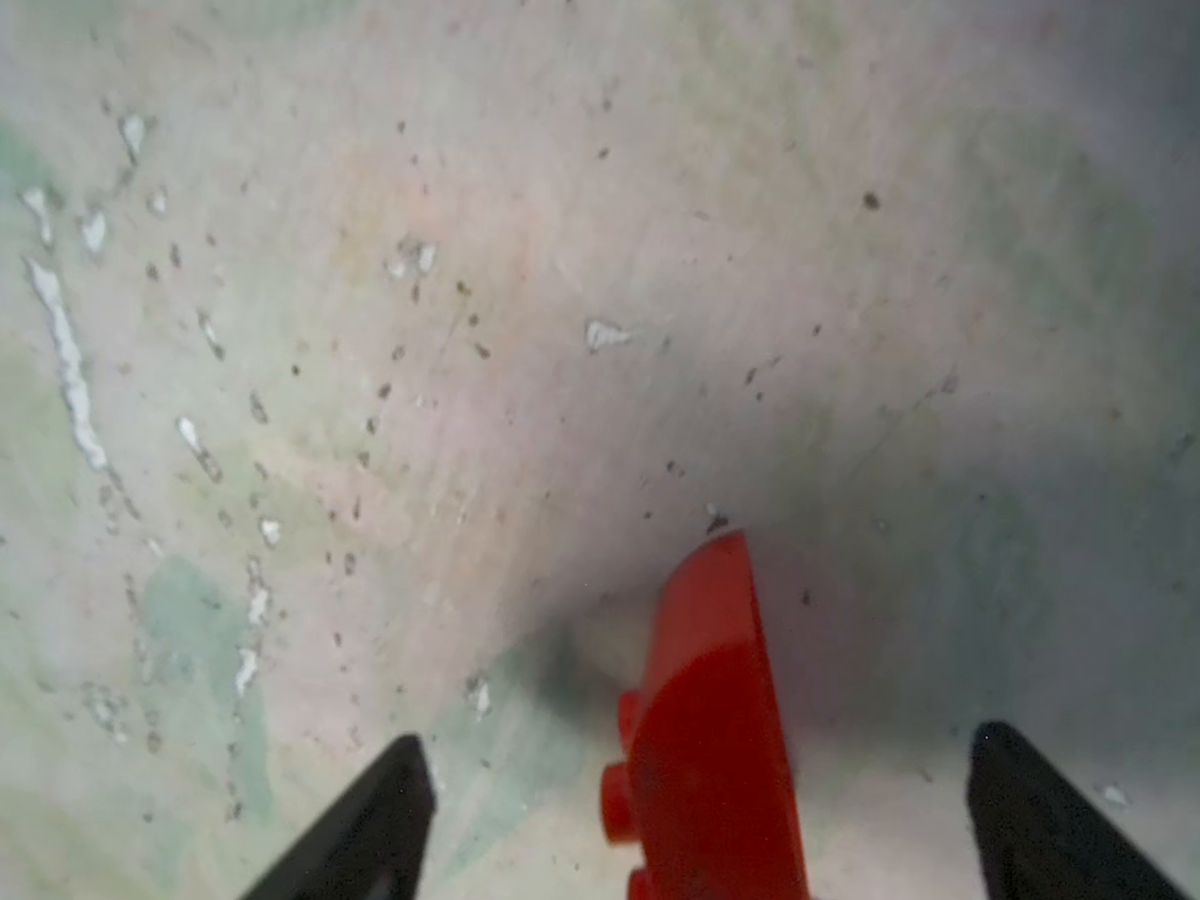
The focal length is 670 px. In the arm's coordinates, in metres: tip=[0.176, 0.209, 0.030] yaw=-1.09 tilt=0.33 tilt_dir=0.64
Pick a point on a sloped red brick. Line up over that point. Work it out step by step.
Sloped red brick: pixel (712, 788)
Spot straight below the gripper: (688, 754)
Gap right in the image ≈ 0.003 m
Gap up in the image ≈ 0.004 m
Image right, in the arm's axes = (cos(yaw), sin(yaw)) = (cos(-1.09), sin(-1.09)) = (0.462, -0.887)
Image up, in the arm's axes = (-sin(yaw), cos(yaw)) = (0.887, 0.462)
Move = gap right × image right + gap up × image up = 0.003 × (0.462, -0.887) + 0.004 × (0.887, 0.462) = (0.005, -0.001) m
Target = tip + move = (0.176, 0.209) + (0.005, -0.001) = (0.181, 0.208) m
Length of the move = √(0.005² + (-0.001)²) = 0.005 m
Lined up to begin with (within 0.02 m)? 0.005 < 0.02, so yes
